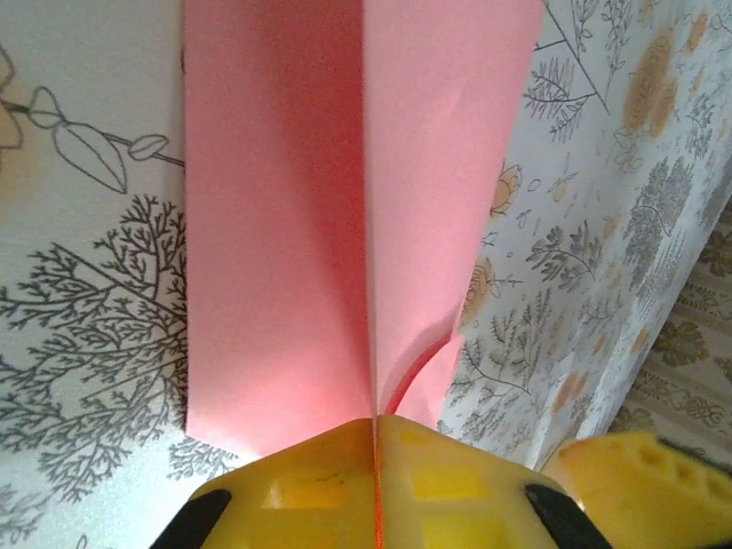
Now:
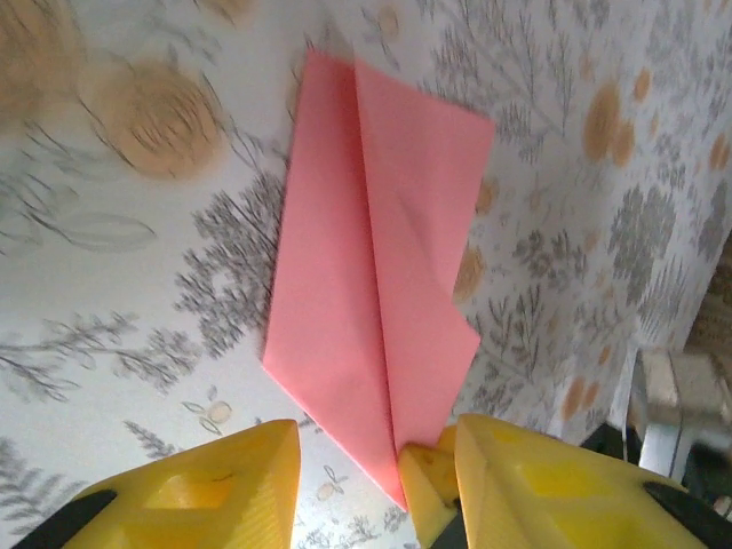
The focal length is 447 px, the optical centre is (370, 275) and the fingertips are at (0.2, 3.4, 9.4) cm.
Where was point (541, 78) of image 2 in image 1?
[593, 20]
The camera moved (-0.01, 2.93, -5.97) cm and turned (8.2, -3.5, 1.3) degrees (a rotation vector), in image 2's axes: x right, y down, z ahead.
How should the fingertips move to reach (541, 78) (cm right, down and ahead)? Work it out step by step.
In image 1: (593, 20)
Lens distortion: small
With the camera's turn undone = (593, 20) rotated by (-8.2, 3.5, -1.3) degrees = (606, 88)
Shift in x = 606 − 541 = 65 px
Pixels from centre = 606 − 370 = 236 px
Depth = (focal length × move right − pixels from centre × move ahead) / shift = (447 × (-0.01) − 236 × (-5.97)) / 65 = (-4.47 − (-1408.92)) / 65 = 1404.45 / 65 = 21.6 cm
Right of the camera ≈ 8.4 cm
Down from the camera ≈ -9.7 cm
Offset = (right, down, depth) − fingertips = (8.4, -9.7, 21.6) − (0.2, 3.4, 9.4) = (8.2, -13.1, 12.2) cm
Between the fingers? no
